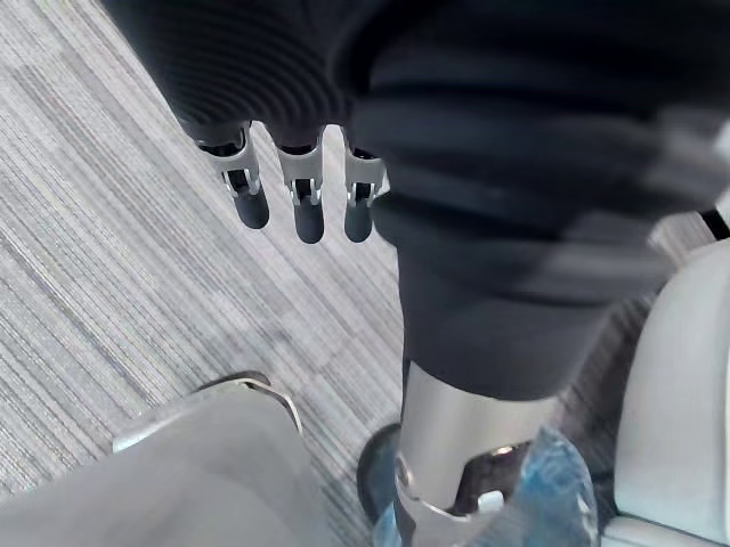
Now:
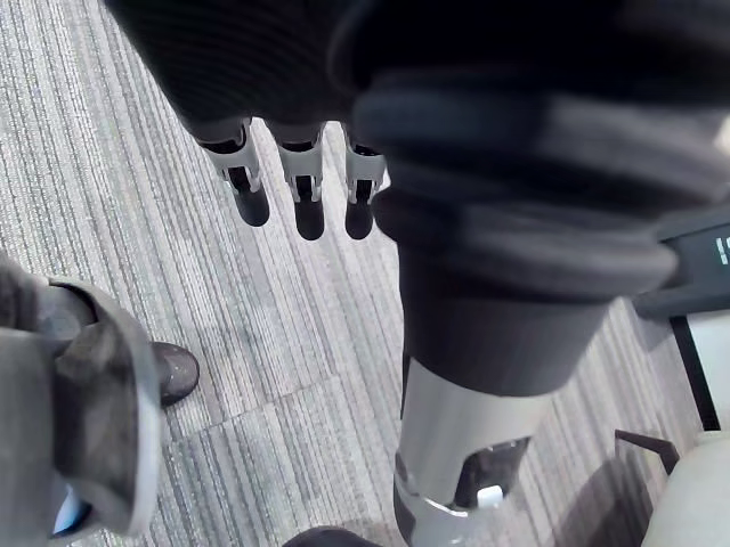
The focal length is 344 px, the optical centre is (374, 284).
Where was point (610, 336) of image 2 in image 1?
hidden
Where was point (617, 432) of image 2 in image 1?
hidden
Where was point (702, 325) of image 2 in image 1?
hidden
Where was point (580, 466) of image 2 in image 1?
hidden
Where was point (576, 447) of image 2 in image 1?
hidden
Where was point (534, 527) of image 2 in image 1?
hidden
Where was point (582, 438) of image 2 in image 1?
hidden
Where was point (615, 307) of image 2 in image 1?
hidden
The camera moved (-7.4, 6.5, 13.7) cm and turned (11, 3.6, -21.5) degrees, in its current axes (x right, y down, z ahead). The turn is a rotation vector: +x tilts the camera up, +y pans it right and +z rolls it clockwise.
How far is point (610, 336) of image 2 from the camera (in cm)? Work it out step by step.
In image 1: hidden, so can't triangulate
Estimated depth ≈ 76.7 cm
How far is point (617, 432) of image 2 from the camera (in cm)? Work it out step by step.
In image 1: hidden, so can't triangulate
Estimated depth ≈ 71.0 cm
